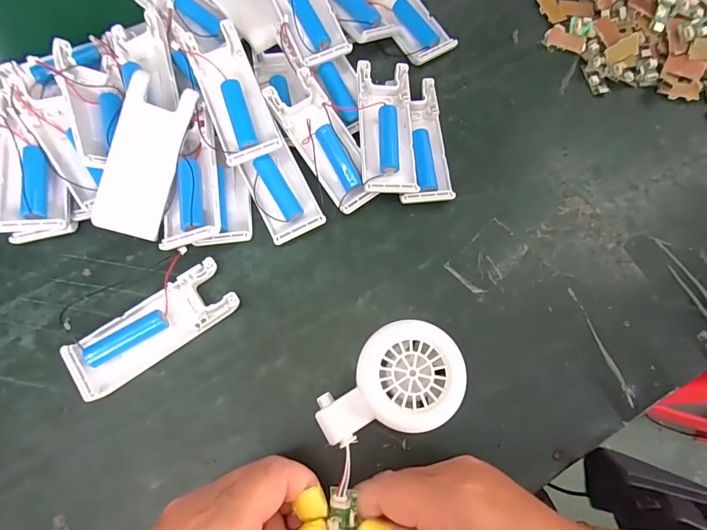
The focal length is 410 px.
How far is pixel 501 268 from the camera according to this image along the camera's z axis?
0.287m

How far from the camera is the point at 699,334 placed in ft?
0.890

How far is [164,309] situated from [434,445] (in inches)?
7.70

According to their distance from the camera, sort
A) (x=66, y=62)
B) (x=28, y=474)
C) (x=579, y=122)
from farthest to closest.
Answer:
(x=579, y=122) > (x=66, y=62) > (x=28, y=474)

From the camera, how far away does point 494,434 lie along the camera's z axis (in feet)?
0.828

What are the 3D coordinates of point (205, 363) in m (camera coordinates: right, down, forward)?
(-0.096, 0.064, 0.265)

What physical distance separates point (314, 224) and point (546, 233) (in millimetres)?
169

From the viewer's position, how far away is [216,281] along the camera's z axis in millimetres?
283

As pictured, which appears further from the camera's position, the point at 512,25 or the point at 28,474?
the point at 512,25

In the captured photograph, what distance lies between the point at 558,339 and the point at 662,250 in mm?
107

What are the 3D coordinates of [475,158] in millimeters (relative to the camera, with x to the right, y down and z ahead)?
(95, -83, 314)

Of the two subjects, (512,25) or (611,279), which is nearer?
(611,279)

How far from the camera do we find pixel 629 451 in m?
0.911

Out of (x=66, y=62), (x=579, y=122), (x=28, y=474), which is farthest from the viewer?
(x=579, y=122)

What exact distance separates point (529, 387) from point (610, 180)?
0.571 feet

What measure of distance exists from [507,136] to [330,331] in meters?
0.208

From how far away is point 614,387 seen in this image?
0.855 ft

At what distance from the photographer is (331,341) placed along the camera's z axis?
0.273 m

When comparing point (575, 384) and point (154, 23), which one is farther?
point (154, 23)

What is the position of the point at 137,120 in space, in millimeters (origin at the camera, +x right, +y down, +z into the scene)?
(-137, -92, 261)

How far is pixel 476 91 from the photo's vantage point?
33.5 centimetres

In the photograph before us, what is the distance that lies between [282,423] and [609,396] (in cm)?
21.1

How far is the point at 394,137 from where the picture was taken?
29.3cm
